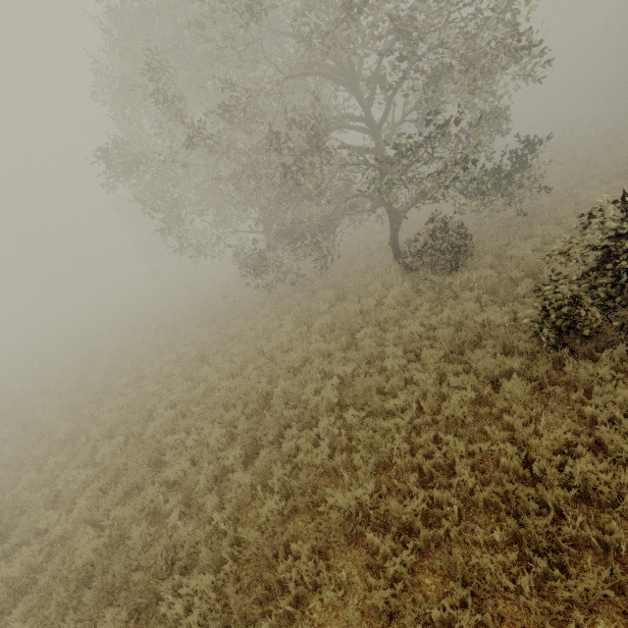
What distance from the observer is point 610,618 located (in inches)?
131

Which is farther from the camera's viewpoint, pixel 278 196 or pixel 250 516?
pixel 278 196

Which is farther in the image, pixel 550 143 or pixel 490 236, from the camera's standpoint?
pixel 550 143

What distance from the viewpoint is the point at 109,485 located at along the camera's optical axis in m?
7.96

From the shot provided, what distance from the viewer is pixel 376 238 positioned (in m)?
20.8

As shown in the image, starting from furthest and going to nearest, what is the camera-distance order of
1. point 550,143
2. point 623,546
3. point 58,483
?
point 550,143, point 58,483, point 623,546

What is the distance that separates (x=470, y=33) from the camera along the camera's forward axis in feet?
27.0

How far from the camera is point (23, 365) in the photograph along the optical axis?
77.4 ft

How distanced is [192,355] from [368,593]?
11.4m

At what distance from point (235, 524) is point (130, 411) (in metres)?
7.17

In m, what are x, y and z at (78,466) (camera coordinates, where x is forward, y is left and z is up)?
(9.16, 6.89, -4.45)

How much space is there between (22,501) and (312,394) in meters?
8.16

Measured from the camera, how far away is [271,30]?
12.0m

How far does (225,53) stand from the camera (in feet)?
44.0

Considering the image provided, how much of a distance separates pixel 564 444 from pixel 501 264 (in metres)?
7.29

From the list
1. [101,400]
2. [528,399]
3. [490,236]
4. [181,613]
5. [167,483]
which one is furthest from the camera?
[490,236]

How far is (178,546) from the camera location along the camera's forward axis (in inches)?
212

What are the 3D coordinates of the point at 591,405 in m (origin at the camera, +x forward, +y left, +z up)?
(5.37, -4.74, -1.57)

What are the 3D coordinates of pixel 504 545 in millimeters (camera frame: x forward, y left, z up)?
(4199, -2552, -3090)

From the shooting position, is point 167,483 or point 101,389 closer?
point 167,483

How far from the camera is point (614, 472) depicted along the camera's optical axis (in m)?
4.30

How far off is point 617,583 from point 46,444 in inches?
574
